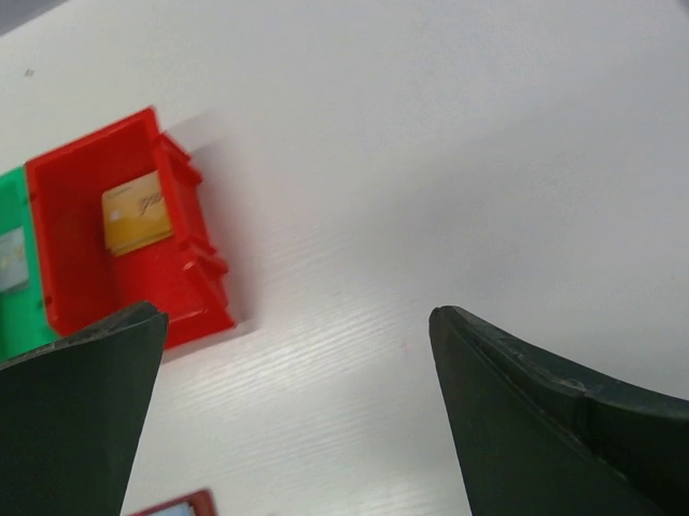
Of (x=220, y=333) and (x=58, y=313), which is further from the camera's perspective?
(x=220, y=333)

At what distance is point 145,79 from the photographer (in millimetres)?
455

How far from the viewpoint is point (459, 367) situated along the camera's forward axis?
12.5 cm

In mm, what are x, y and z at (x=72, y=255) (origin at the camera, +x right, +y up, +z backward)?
(-220, 2, -357)

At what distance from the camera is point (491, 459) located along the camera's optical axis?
0.345 ft

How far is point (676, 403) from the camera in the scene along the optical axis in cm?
7.5

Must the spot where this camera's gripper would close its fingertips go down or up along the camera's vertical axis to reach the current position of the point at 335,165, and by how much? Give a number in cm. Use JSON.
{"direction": "up", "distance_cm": 9.8}

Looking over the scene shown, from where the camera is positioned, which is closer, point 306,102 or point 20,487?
point 20,487

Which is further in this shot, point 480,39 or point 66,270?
point 480,39

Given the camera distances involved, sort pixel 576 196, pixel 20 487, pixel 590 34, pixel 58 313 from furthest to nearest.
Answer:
pixel 590 34
pixel 576 196
pixel 58 313
pixel 20 487

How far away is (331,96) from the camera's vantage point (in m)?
0.42

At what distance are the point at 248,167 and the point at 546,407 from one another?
1.205 feet

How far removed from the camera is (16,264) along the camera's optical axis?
0.41 metres

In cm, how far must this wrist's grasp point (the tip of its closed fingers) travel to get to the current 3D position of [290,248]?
24.2

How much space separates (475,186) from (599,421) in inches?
12.79

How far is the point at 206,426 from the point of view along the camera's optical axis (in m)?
0.36

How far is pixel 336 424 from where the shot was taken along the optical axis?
0.35 meters

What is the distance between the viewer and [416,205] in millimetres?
380

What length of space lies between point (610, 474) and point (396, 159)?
0.34m

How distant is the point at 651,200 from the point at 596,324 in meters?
0.10

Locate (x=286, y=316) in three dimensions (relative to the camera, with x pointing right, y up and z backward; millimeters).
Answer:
(-47, -47, -374)

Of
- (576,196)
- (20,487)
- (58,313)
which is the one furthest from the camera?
(576,196)

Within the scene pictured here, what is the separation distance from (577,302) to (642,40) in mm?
220

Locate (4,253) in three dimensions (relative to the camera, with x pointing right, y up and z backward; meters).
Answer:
(-0.320, 0.004, -0.408)

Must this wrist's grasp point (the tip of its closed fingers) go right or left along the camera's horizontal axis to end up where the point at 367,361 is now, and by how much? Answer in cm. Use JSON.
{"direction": "right", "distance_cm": 3.3}

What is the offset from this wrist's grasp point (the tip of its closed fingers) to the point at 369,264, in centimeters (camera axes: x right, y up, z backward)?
(3.5, 1.2, -22.5)

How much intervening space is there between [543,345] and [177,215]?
276 millimetres
